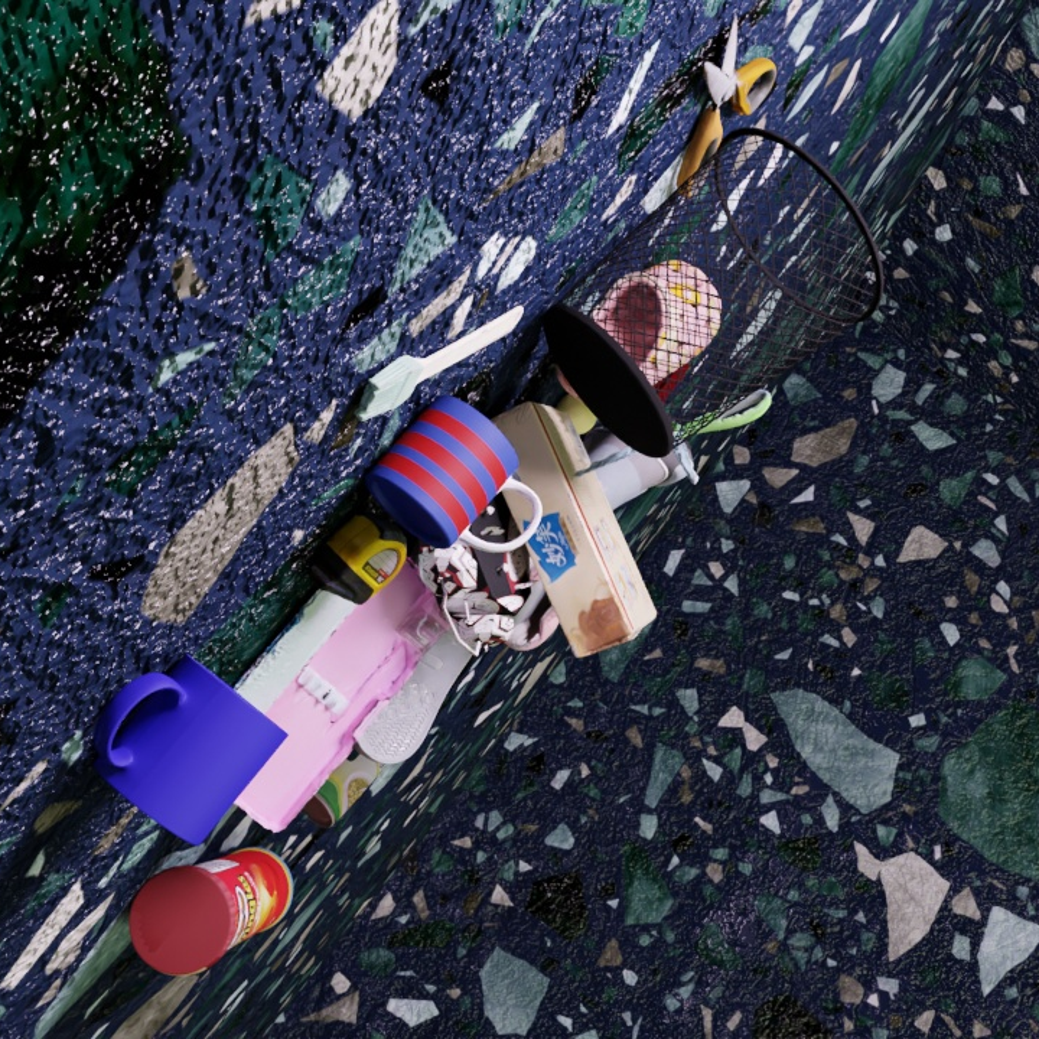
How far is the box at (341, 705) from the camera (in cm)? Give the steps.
Edges: (421, 581), (236, 804)
Real size parallel to the image plane ≈ 22.3 cm
Size in the image = √((421 − 236)² + (804 − 581)²) = 290 px
Focal length ≈ 1320 px
Depth = focal length × real size ÷ size in the image = 1320 × 22.3 ÷ 290 = 101.5 cm
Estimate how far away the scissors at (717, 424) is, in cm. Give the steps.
Edges: (582, 474), (772, 394)
Real size parallel to the image plane ≈ 16.8 cm
Size in the image = √((772 − 582)² + (474 − 394)²) = 206 px
Depth = focal length × real size ÷ size in the image = 1320 × 16.8 ÷ 206 = 107.7 cm
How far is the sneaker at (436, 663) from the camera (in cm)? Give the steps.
Edges: (460, 545), (381, 764)
Real size parallel to the image plane ≈ 20.2 cm
Size in the image = √((460 − 381)² + (764 − 545)²) = 233 px
Depth = focal length × real size ÷ size in the image = 1320 × 20.2 ÷ 233 = 114.4 cm
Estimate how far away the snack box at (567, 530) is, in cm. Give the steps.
Edges: (516, 405), (619, 645)
Real size parallel to the image plane ≈ 22.2 cm
Size in the image = √((619 − 516)² + (645 − 405)²) = 261 px
Depth = focal length × real size ÷ size in the image = 1320 × 22.2 ÷ 261 = 112.3 cm
